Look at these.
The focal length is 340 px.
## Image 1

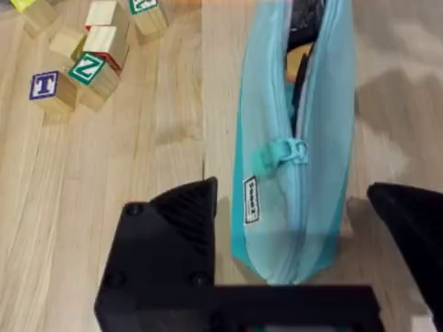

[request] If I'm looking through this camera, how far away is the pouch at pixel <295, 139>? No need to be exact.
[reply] about 204 millimeters
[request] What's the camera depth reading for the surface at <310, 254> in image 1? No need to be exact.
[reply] about 226 millimeters
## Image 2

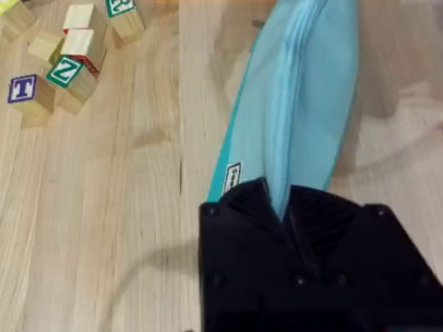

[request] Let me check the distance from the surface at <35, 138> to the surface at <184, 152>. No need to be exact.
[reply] about 157 millimeters
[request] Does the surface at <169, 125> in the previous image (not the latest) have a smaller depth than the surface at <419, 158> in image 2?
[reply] nope
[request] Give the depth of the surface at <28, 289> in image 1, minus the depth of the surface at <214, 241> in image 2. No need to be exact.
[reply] 173 millimeters
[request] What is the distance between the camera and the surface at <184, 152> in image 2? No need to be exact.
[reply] about 299 millimeters
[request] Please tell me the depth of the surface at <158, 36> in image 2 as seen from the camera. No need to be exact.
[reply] about 346 millimeters
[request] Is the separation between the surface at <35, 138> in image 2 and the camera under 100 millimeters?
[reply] nope
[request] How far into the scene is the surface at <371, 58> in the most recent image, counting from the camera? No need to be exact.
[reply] about 307 millimeters
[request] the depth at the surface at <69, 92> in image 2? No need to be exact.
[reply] about 312 millimeters
